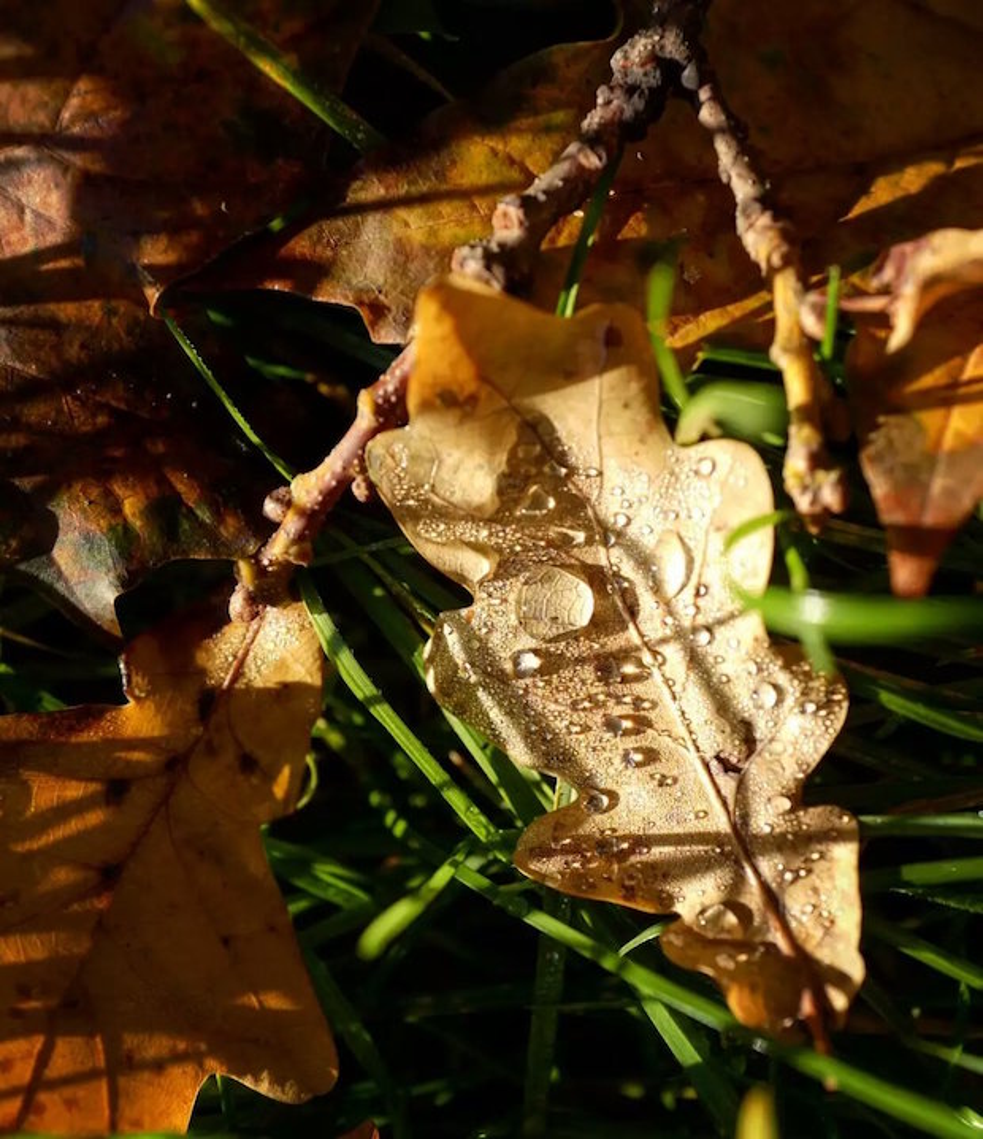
Side to side, the width of the green grass blade at column 390, row 714 is about 0.2 centimeters.
The physical width of the bare twig at column 574, row 162 comes out to 0.4 centimeters.
The distance from the bare twig at column 574, row 162 to the green grass blade at column 390, row 714 is 6.5 centimeters.
